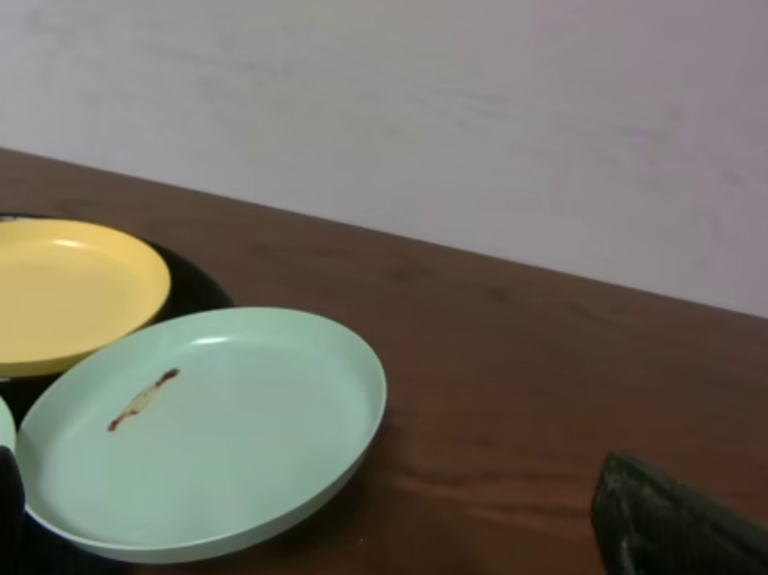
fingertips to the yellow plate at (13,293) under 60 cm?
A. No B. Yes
B

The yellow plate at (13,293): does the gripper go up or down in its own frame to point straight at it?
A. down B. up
A

